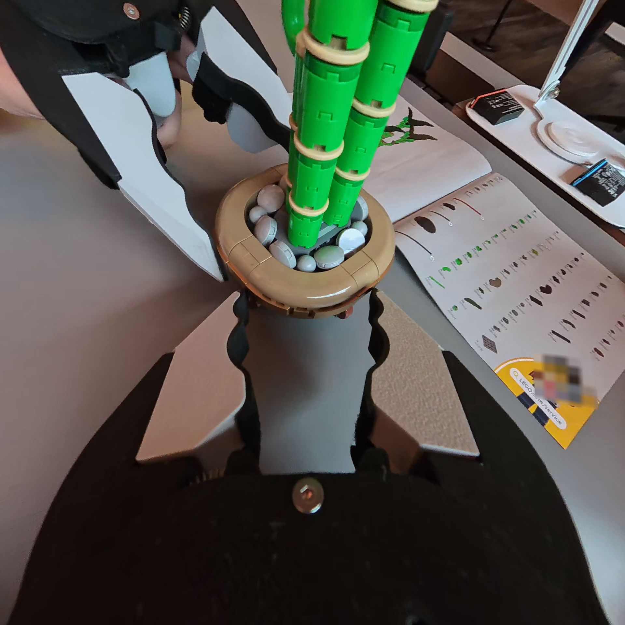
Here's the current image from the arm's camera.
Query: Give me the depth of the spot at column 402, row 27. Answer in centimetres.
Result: Somewhere near 7.2 cm.
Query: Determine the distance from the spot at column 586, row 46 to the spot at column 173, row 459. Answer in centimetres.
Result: I'd say 209.4 cm.
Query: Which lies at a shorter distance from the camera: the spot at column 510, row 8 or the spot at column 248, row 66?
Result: The spot at column 248, row 66 sits closer.
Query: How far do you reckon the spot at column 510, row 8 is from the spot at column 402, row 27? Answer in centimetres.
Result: Around 458.6 cm, point to point.
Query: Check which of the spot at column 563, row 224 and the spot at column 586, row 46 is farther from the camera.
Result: the spot at column 586, row 46
